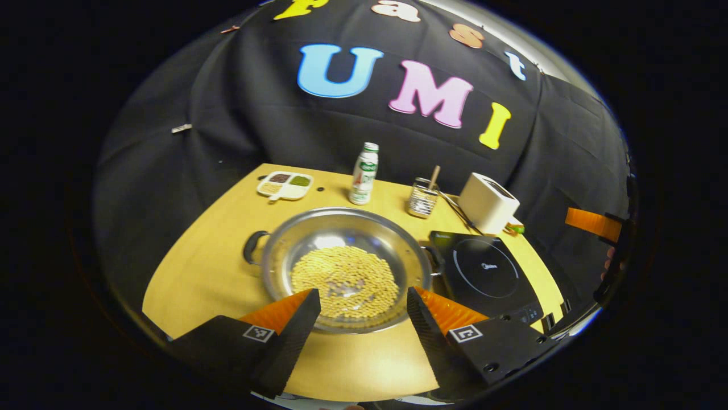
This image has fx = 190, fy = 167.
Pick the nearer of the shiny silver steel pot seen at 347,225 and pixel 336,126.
The shiny silver steel pot seen at 347,225.

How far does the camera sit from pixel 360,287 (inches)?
11.7 in.

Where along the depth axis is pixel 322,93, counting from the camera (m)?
0.566 m.

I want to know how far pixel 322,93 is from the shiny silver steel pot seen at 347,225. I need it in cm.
59.6 cm.

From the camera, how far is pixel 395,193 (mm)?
667 mm.

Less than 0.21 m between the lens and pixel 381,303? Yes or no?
No.

